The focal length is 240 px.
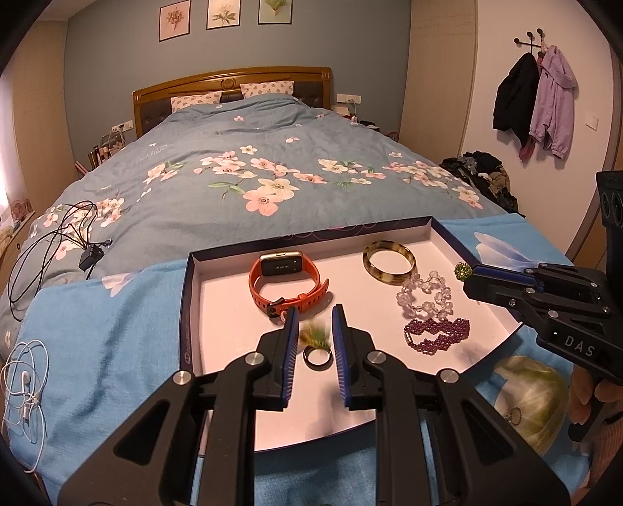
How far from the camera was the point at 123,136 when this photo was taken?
1.52m

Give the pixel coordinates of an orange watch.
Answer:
(288, 280)

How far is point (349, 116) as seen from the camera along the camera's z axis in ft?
6.71

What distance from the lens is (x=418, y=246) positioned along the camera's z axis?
28.8 centimetres

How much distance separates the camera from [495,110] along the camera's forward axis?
41.38 inches

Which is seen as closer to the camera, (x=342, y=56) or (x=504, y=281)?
(x=504, y=281)

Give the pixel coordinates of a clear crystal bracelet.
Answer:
[424,292]

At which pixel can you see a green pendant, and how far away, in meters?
(313, 336), 0.189 meters

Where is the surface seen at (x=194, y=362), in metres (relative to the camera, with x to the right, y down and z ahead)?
(-0.090, 0.083, 0.150)

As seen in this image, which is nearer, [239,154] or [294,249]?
[294,249]

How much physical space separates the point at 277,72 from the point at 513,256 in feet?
6.96

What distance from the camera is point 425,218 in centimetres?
29.1

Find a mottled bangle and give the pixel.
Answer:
(389, 261)

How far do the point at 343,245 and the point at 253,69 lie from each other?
206.7 cm

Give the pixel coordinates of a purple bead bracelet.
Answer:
(436, 335)

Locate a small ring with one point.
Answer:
(514, 417)

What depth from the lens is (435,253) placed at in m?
0.28

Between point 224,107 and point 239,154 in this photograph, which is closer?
point 239,154

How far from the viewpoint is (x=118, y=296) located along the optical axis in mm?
192

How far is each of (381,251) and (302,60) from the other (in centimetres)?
218.6

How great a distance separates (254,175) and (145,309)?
427 mm

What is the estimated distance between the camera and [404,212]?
1.666 ft

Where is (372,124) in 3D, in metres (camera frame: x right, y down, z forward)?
(0.592, -1.295, 2.153)
